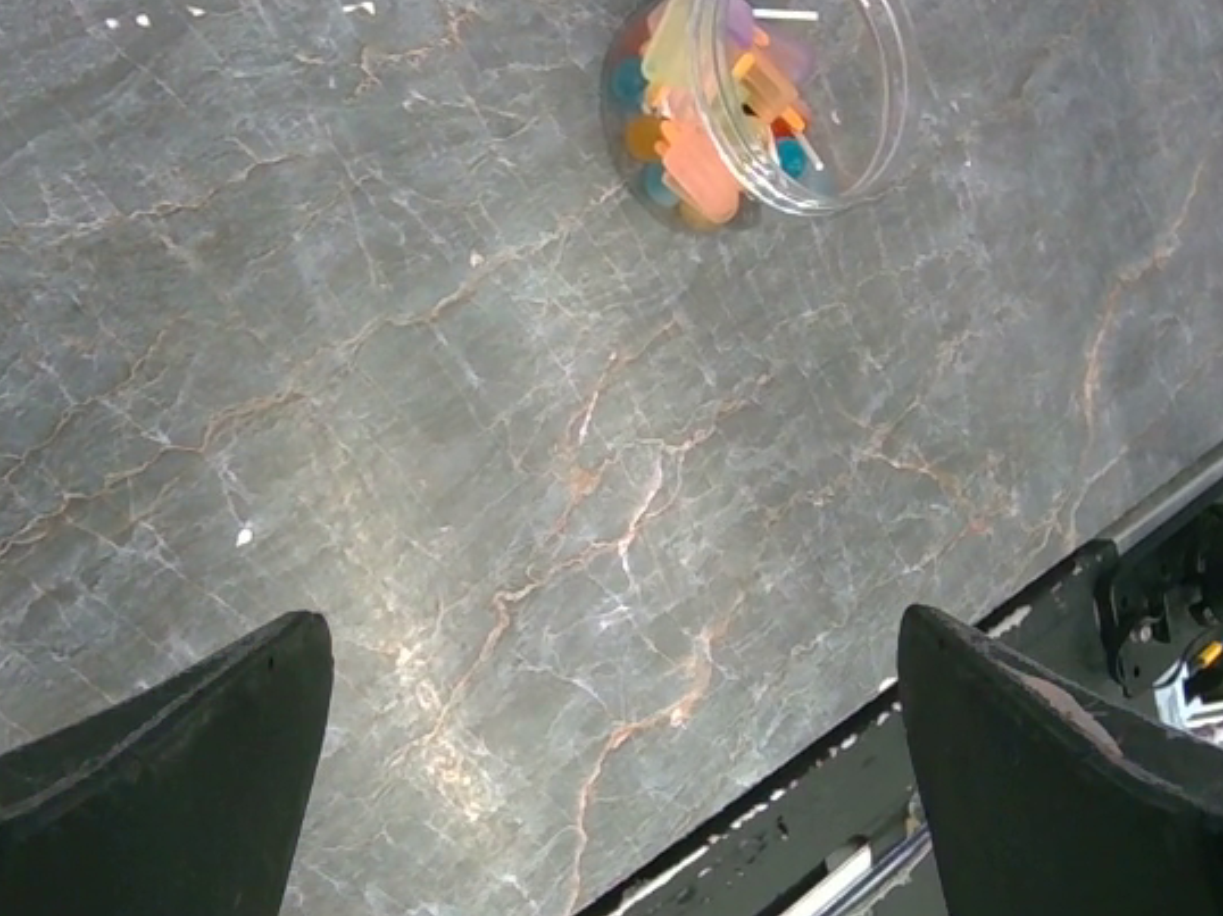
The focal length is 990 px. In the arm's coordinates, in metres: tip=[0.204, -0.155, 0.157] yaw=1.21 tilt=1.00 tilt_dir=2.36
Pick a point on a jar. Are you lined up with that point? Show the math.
Jar: at (758, 78)
Spot straight below the gripper: (326, 571)
Error right in the picture ≈ 0.136 m
Error up in the picture ≈ 0.159 m
Picture right, in the arm's axes = (cos(yaw), sin(yaw)) = (cos(1.21), sin(1.21)) = (0.353, 0.936)
Picture up, in the arm's axes = (-sin(yaw), cos(yaw)) = (-0.936, 0.353)
Move = error right × picture right + error up × picture up = 0.136 × (0.353, 0.936) + 0.159 × (-0.936, 0.353) = (-0.101, 0.183) m
Goal = tip + move = (0.204, -0.155) + (-0.101, 0.183) = (0.103, 0.028) m
Distance to move = √((-0.101)² + 0.183²) = 0.209 m
Lined up (within 0.02 m)? 0.209 ≥ 0.02, so no
